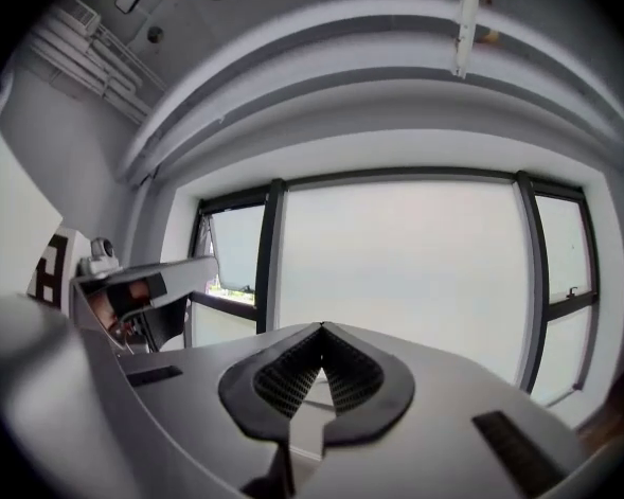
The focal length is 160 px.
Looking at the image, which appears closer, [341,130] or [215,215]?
[341,130]

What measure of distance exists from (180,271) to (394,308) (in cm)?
88.1

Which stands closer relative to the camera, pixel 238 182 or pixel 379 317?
pixel 379 317

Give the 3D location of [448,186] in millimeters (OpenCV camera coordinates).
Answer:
(818, -376, 731)

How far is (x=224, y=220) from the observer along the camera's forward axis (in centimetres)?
136.7

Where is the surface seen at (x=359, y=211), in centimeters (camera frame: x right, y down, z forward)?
(28.2, -22.7, 90.7)

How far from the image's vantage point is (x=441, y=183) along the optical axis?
752 millimetres

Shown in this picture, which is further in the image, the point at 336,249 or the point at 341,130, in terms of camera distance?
the point at 336,249

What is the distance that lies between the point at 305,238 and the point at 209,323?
1.114 metres

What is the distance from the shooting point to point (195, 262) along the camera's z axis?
0.136m

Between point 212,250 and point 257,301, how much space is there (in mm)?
920

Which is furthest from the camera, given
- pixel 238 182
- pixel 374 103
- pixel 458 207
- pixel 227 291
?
pixel 227 291

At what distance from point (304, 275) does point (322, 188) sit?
587mm

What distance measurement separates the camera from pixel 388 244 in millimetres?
817

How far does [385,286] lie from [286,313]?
0.604m

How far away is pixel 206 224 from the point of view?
140.2cm

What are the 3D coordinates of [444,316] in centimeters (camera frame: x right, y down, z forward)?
(68.2, 35.5, 64.4)

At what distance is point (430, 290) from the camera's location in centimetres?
69.5

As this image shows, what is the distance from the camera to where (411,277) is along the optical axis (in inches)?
29.29

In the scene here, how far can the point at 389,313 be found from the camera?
75.3 cm

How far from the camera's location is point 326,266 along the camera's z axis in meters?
0.919

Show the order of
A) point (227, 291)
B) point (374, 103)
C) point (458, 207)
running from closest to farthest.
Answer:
point (374, 103) → point (458, 207) → point (227, 291)

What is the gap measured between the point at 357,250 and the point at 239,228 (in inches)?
38.32
